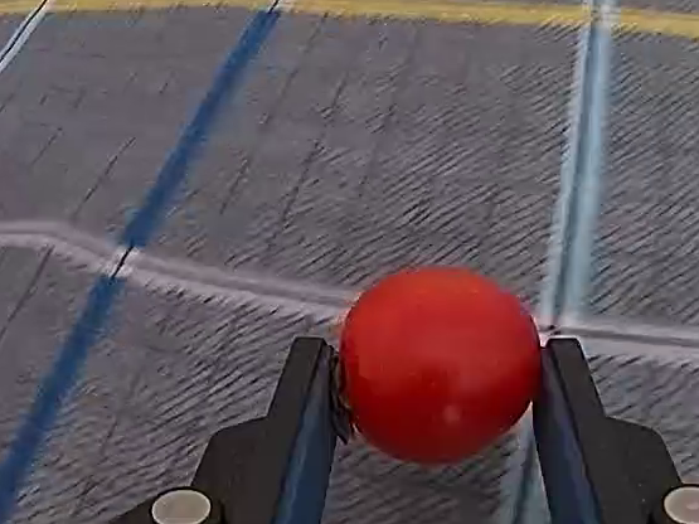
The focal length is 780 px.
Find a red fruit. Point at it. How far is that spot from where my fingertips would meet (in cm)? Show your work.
Where the fingertips would meet: at (440, 377), depth ≈ 12.9 cm
Red fruit: at (436, 344), depth ≈ 10.5 cm
Forward = object depth − fingertip depth = 10.5 − 12.9 = -2.4 cm
Right of the fingertips ≈ -0.1 cm
Down from the fingertips ≈ -1.2 cm
Total distance = √(forward² + right² + down²) = √((-2.4)² + (-0.1)² + (-1.2)²) = 2.7 cm
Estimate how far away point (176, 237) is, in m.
0.180
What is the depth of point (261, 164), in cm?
19.5
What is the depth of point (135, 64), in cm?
23.4
